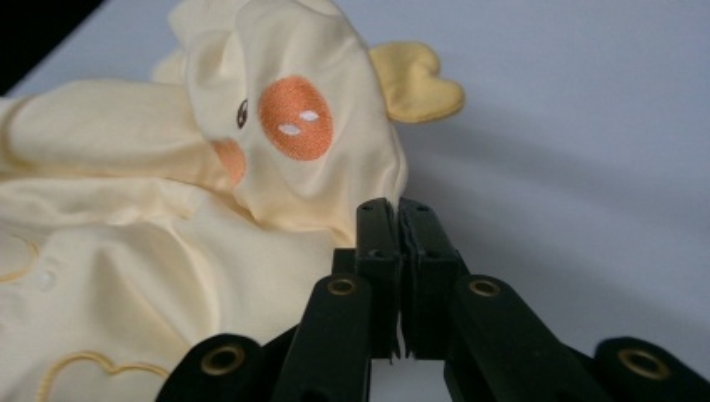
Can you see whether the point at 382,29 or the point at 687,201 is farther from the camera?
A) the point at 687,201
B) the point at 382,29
B)
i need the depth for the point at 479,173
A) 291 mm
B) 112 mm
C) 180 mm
C)
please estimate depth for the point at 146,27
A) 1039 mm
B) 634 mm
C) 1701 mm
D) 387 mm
D)
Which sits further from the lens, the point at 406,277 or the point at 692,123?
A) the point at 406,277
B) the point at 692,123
B)
